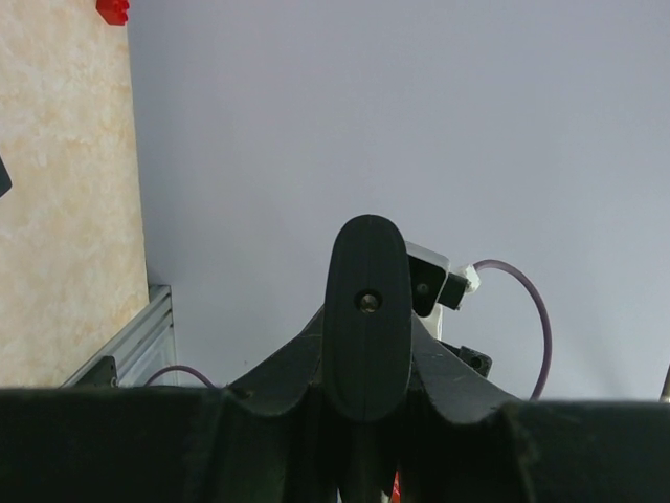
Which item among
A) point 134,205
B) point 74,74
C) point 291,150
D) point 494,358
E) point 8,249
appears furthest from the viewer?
point 494,358

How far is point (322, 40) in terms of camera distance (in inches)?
26.56

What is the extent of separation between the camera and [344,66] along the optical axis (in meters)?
0.684

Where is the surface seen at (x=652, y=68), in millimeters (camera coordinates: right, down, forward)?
(495, -285, 664)

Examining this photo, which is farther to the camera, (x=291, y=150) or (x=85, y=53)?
(x=291, y=150)

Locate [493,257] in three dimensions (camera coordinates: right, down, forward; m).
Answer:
(0.275, 0.010, 0.765)

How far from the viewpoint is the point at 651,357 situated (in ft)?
2.665

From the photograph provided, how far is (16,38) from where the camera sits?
42.5 centimetres

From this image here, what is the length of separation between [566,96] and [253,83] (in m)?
0.487

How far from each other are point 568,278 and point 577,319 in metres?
0.084

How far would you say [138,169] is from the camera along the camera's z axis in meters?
0.744

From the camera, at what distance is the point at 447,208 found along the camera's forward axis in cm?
74.3

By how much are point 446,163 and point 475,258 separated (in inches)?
6.77

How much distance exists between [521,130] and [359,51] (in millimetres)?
283

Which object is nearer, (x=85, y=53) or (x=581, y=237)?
(x=85, y=53)

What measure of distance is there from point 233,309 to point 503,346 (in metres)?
0.493

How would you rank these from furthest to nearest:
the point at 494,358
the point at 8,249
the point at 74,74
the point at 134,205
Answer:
the point at 494,358 → the point at 134,205 → the point at 74,74 → the point at 8,249

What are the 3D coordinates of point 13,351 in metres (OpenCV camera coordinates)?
(-0.299, 0.093, 0.440)

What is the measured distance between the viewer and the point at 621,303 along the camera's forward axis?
782 mm

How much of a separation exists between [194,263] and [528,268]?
0.577 metres

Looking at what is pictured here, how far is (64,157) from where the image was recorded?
50.2cm

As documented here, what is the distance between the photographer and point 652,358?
2.668ft
